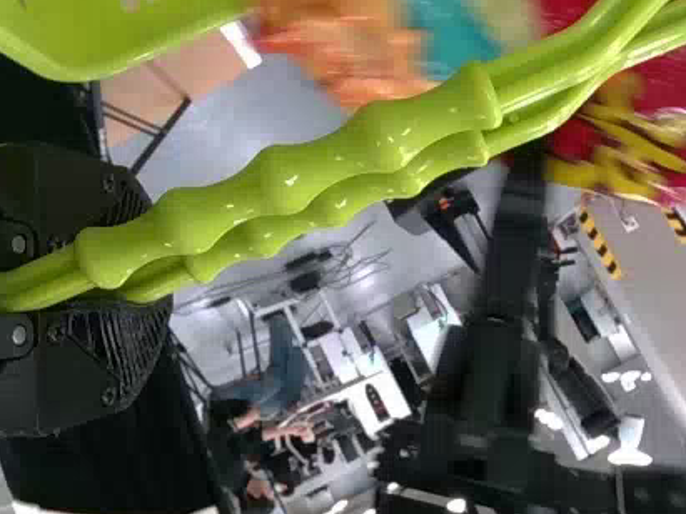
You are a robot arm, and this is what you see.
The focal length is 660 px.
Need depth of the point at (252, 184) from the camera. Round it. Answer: Judging by eye, the point at (252, 184) is 0.14 m from the camera.
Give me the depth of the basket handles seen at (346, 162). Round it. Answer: The z-distance from the camera to the basket handles seen at (346, 162) is 0.14 m.
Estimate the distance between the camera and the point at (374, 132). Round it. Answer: The depth of the point at (374, 132) is 0.14 m.
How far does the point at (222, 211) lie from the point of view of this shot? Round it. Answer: The depth of the point at (222, 211) is 0.15 m.
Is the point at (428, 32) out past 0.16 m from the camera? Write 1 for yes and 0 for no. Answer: 1
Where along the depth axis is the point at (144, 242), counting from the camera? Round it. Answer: Seen from the camera, the point at (144, 242) lies at a depth of 0.15 m.
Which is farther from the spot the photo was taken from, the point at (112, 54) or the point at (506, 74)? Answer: Of the point at (112, 54) and the point at (506, 74), the more distant from the viewpoint is the point at (112, 54).
